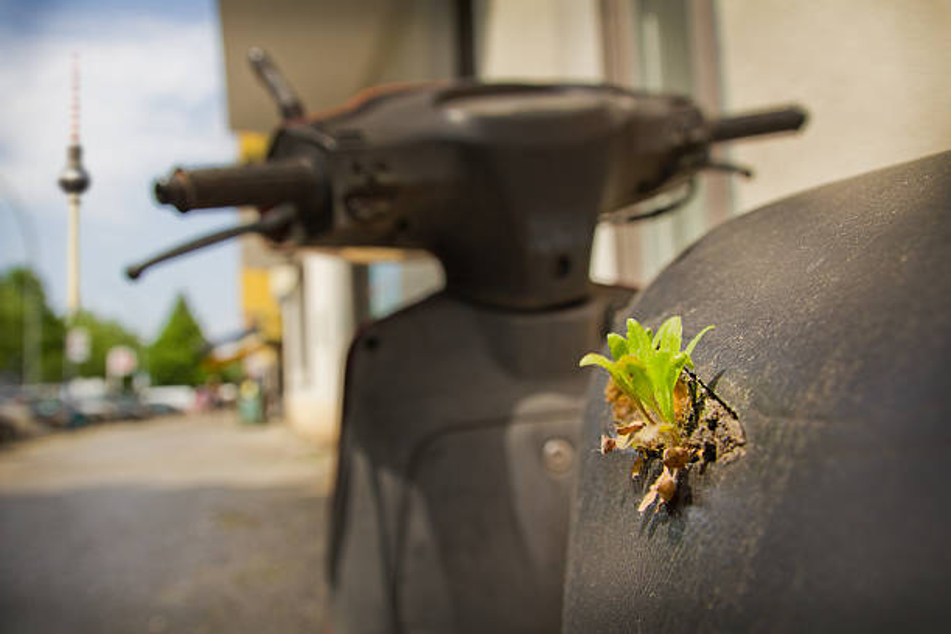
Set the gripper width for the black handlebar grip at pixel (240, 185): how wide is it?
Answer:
approximately 2.9 centimeters
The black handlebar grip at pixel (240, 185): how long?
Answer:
approximately 12.8 centimeters
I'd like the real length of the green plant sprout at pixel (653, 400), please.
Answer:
approximately 8.4 centimeters
